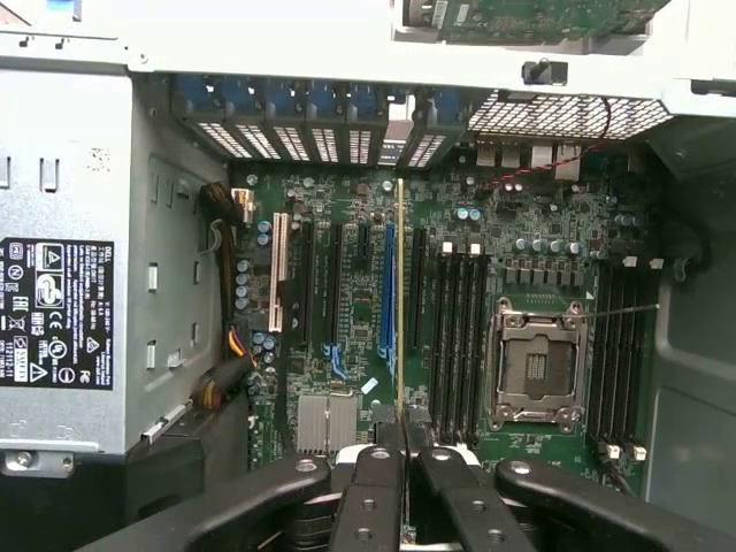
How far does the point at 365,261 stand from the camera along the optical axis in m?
0.341

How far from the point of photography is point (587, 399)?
34.9 cm

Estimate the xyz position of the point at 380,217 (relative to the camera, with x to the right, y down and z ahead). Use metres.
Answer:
(0.010, -0.047, 0.337)

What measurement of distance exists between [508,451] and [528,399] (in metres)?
0.044

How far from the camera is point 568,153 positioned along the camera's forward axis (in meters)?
0.311

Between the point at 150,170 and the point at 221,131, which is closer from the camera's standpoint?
the point at 150,170

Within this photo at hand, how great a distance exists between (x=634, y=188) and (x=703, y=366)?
5.39 inches

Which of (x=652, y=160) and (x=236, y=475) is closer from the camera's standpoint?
(x=236, y=475)

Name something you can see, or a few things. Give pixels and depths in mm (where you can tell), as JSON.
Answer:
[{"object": "socket", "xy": [537, 366], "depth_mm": 344}, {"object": "ram", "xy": [399, 298]}]

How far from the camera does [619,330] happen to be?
346 mm

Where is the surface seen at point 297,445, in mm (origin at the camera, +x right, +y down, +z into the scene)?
(-52, 124, 342)

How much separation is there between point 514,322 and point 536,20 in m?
0.210

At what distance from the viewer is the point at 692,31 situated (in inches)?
13.99

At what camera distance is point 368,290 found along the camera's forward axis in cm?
34.2

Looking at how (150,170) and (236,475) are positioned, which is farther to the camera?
(236,475)

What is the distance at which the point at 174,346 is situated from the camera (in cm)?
25.0

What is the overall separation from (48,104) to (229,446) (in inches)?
7.93

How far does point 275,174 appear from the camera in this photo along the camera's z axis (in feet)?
1.102
